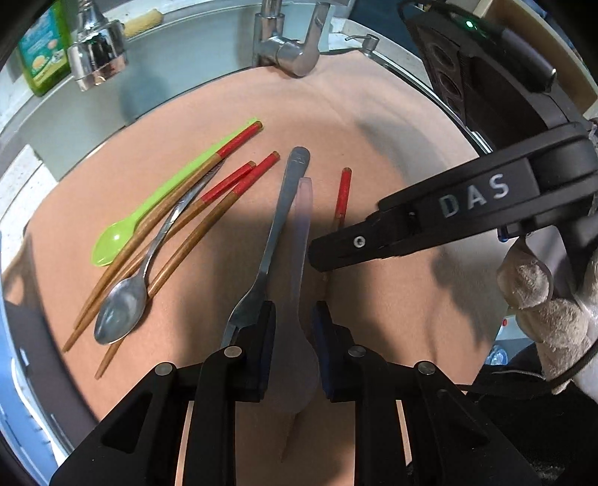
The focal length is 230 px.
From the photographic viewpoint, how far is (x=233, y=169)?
174 millimetres

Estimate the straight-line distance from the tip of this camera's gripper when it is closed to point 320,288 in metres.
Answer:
0.030

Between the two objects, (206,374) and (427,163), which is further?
(427,163)

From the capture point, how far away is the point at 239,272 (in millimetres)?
152

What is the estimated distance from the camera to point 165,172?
164 millimetres

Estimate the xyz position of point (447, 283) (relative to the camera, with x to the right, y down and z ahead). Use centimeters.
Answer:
(13.4, 3.1, 17.1)

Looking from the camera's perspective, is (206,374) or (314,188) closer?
(206,374)

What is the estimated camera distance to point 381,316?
0.513 ft

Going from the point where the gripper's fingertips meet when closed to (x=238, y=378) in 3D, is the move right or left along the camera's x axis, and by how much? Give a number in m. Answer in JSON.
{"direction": "left", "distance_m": 0.020}

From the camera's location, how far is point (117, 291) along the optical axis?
12.1 centimetres

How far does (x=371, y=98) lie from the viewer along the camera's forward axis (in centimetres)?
22.9

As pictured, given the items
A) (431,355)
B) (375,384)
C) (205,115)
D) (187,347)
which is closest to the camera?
(375,384)

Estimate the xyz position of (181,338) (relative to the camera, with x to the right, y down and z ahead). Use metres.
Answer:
(-0.078, 0.061, 0.133)

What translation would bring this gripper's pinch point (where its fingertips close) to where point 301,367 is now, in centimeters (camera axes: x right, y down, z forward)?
(0.4, 4.5, 0.9)

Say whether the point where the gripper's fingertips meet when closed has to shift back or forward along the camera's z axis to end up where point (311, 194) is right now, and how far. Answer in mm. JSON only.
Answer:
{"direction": "forward", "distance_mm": 43}

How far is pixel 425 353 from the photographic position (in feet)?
0.500

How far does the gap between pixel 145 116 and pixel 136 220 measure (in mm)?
131

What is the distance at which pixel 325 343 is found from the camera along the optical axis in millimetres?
88

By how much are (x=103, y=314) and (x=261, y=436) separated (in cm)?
13.8

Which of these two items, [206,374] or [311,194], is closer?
[206,374]

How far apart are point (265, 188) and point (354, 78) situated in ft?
0.725

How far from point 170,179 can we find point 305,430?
8.48 inches

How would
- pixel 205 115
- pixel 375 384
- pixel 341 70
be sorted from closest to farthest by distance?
1. pixel 375 384
2. pixel 205 115
3. pixel 341 70

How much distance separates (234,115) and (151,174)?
0.097 meters

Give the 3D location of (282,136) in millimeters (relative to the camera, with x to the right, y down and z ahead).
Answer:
(-13, -101, 191)

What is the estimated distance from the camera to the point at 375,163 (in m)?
0.197

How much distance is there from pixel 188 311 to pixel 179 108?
0.199 m
